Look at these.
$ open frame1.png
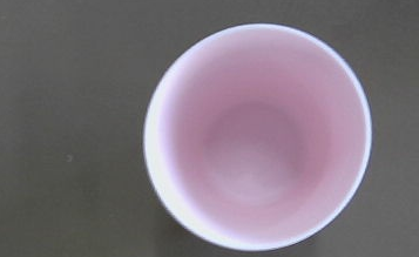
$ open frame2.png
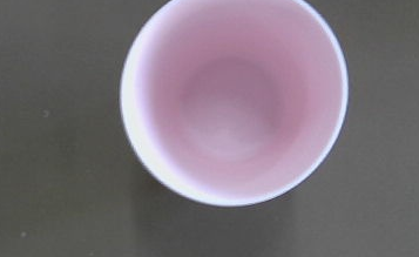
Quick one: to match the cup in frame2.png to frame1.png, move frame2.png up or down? Down
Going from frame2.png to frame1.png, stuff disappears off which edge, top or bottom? Bottom
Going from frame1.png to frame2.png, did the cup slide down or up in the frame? Up
